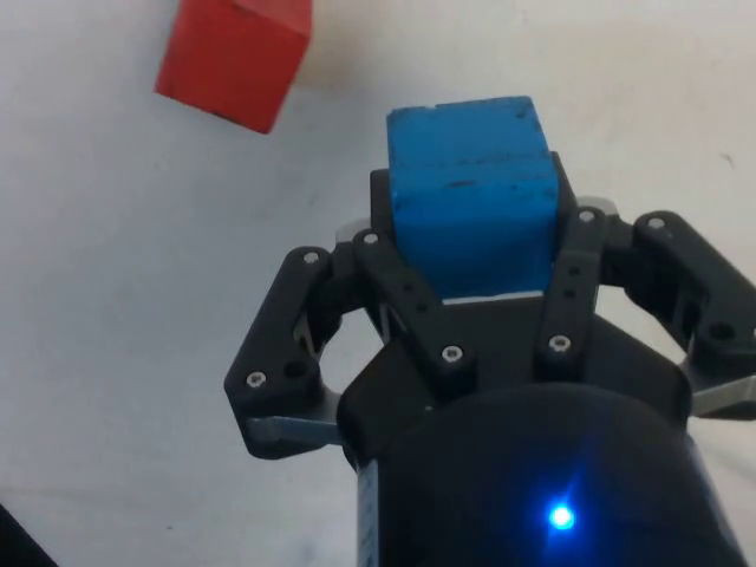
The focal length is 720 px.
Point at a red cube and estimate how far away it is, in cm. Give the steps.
Location: (235, 57)
Endpoints: (173, 26), (296, 70)
Apparent size = sqrt((296 - 173)^2 + (70 - 26)^2) = 131 px
Actual size ≈ 4.8 cm
Depth = focal length * actual size / apparent size = 720 * 4.8 / 131 = 26.4 cm
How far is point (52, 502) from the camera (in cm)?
59.7
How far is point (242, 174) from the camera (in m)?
0.381
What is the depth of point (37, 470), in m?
0.562
